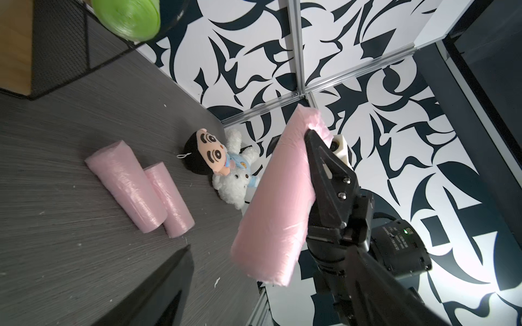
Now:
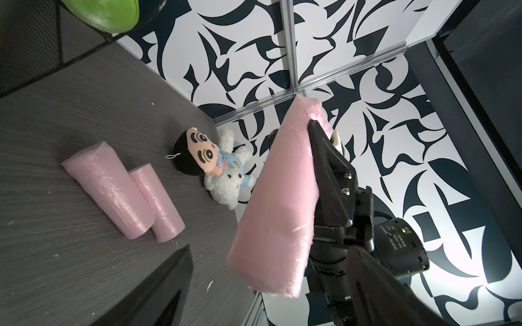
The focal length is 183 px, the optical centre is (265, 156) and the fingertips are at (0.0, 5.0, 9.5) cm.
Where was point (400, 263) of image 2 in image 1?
[402, 263]
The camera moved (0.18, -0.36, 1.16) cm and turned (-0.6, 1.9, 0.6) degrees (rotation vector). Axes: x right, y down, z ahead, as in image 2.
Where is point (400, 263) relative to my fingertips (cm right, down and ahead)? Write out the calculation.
Same point in image 1: (402, 263)
Lens distortion: small
With the camera's turn undone = (402, 263) rotated by (0.6, -1.9, -0.6) degrees = (393, 257)
Shift in x = 393 - 400 = -7 px, too small to triangulate
Estimated depth ≈ 18.9 cm
Right of the camera ≈ 14.0 cm
Down from the camera ≈ 10.4 cm
From the fingertips = (right, down, depth) - fingertips = (14.0, 10.4, 18.9) - (0.0, 5.0, 9.5) = (14.0, 5.4, 9.4) cm
If I closed now, would that point be between the fingertips? no
